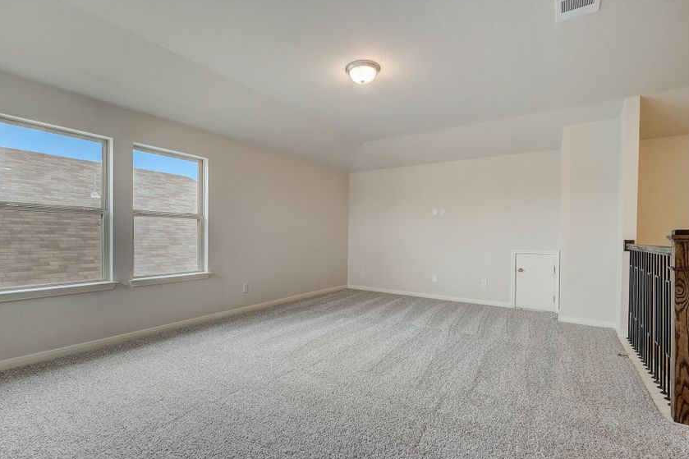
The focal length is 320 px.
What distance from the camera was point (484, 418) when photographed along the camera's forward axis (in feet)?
6.21

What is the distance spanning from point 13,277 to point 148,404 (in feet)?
5.77

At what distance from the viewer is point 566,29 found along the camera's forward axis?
2.34 meters

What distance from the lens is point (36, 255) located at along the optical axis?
274 centimetres

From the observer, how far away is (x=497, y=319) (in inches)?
165

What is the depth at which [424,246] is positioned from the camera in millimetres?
5693

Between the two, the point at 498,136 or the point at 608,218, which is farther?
the point at 498,136

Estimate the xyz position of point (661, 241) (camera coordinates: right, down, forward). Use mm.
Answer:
(4194, 169, 4266)

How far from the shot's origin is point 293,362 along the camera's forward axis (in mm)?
2705

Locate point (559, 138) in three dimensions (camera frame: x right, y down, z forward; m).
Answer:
(2.89, -1.22, 4.35)

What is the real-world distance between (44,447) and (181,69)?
2899 millimetres

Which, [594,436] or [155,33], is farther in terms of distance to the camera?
[155,33]

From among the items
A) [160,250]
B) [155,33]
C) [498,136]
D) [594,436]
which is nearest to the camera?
[594,436]

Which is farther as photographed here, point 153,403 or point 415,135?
point 415,135

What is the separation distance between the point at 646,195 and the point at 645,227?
0.43m

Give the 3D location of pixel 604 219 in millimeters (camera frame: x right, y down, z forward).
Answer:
(3149, -115, 3911)

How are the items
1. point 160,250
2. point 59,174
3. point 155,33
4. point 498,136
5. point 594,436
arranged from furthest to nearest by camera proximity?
1. point 498,136
2. point 160,250
3. point 59,174
4. point 155,33
5. point 594,436

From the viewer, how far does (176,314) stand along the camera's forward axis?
12.1ft

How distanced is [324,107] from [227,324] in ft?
9.41

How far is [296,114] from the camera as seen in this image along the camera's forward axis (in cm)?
414

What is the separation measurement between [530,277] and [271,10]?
4708mm

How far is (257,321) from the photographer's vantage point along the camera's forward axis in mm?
3947

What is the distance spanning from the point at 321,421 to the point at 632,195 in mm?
3940
